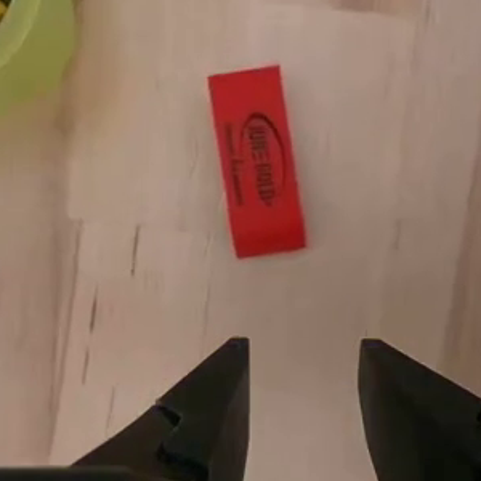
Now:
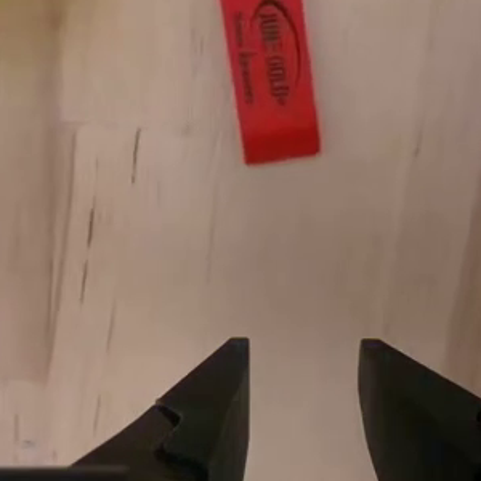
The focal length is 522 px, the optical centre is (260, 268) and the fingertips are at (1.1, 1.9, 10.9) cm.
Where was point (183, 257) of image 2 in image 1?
[179, 342]
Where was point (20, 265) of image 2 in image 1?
[25, 348]
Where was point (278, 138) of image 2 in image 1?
[266, 234]
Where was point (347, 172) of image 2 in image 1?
[331, 264]
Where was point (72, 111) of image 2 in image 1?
[77, 209]
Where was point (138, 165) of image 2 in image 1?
[137, 258]
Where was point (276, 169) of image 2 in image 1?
[266, 262]
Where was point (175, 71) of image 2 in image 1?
[172, 174]
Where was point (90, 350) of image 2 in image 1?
[90, 428]
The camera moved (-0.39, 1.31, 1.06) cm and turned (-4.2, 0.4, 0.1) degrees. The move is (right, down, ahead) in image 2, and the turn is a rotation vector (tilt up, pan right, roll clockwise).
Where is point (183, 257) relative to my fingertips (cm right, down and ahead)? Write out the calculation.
In image 1: (179, 342)
Lens distortion: small
Without the rotation = (179, 342) rotated by (4.2, -0.4, -0.1) degrees = (176, 304)
Parallax in y = 304 - 257 = 47 px
Pixels from centre = 304 - 268 = 36 px
Depth = (focal length × move down - pixels from centre × move ahead) / parallax = (522 × 1.31 - 36 × 1.06) / 47 = (683.82 - 38.16) / 47 = 645.66 / 47 = 13.7 cm
Right of the camera = (x - centre x) × depth / focal length = (183 - 260) × 13.7 / 522 = -2.0 cm
Down from the camera = (y - centre y) × depth / focal length = (257 - 268) × 13.7 / 522 = -0.3 cm
Offset = (right, down, depth) - fingertips = (-2.0, -0.3, 13.7) - (1.1, 1.9, 10.9) = (-3.1, -2.2, 2.8) cm
Would the fingertips close on that exact spot? no
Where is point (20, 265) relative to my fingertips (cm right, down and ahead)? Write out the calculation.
In image 1: (25, 348)
Lens distortion: small
Without the rotation = (25, 348) rotated by (4.2, -0.4, -0.1) degrees = (23, 310)
Parallax in y = 310 - 265 = 45 px
Pixels from centre = 310 - 268 = 42 px
Depth = (focal length × move down - pixels from centre × move ahead) / parallax = (522 × 1.31 - 42 × 1.06) / 45 = (683.82 - 44.52) / 45 = 639.3 / 45 = 14.2 cm
Right of the camera = (x - centre x) × depth / focal length = (20 - 260) × 14.2 / 522 = -6.5 cm
Down from the camera = (y - centre y) × depth / focal length = (265 - 268) × 14.2 / 522 = -0.1 cm
Offset = (right, down, depth) - fingertips = (-6.5, -0.1, 14.2) - (1.1, 1.9, 10.9) = (-7.6, -2.0, 3.3) cm
Would the fingertips close on that exact spot? no
